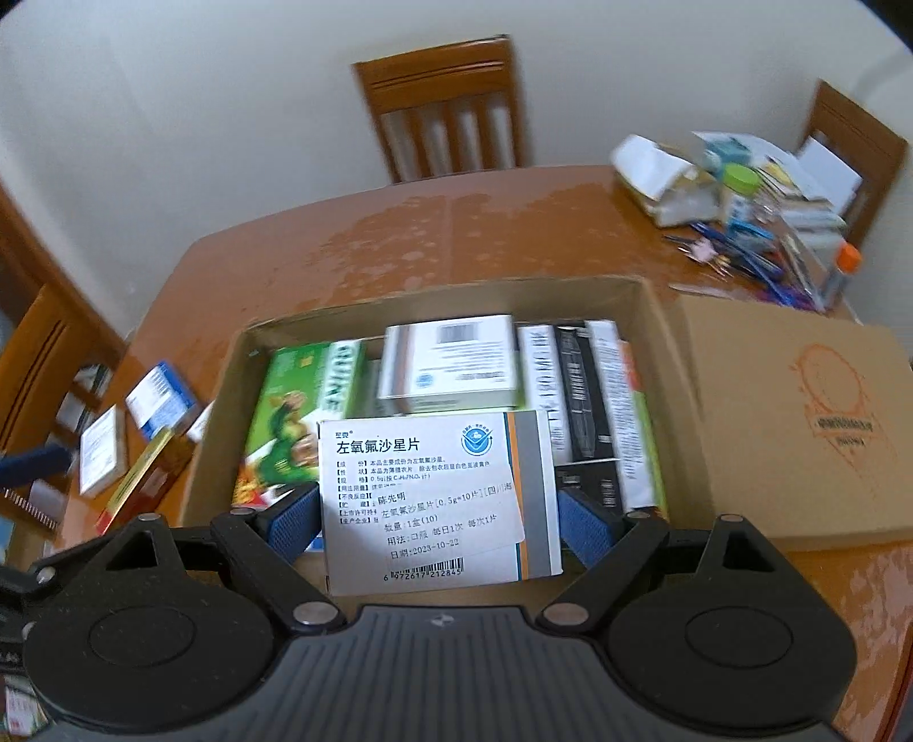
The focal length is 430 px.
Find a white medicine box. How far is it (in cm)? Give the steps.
Position in the image: (433, 496)
Opposite edges: (432, 414), (444, 589)
Apparent size = sqrt((444 - 432)**2 + (589 - 414)**2) = 175 px
Actual size ~ 5.6 cm
Distance from the camera = focal length * actual size / apparent size = 430 * 5.6 / 175 = 13.8 cm
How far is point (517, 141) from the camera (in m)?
0.961
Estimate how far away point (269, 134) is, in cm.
99.9
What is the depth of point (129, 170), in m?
1.033
